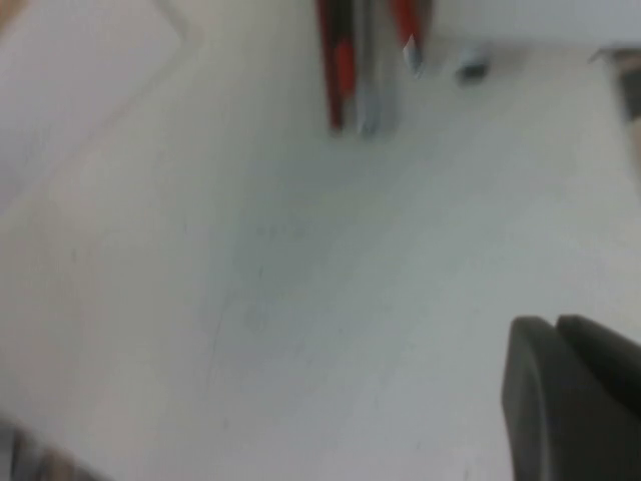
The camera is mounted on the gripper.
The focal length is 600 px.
the spot at pixel (x=353, y=77) ↔ the spot at pixel (x=209, y=135) distance (centimetres)	9.0
the spot at pixel (x=209, y=135) distance from viewpoint (centimetres)	34.8
nearest to cam (the spot at pixel (x=624, y=285)|the spot at pixel (x=310, y=364))	spot at pixel (x=624, y=285)
the spot at pixel (x=25, y=317) depth (from camera) (centimetres)	39.2
camera depth of the spot at pixel (x=353, y=77) (centimetres)	31.4
true distance the spot at pixel (x=474, y=413) to the spot at pixel (x=25, y=317) (centimetres)	28.2
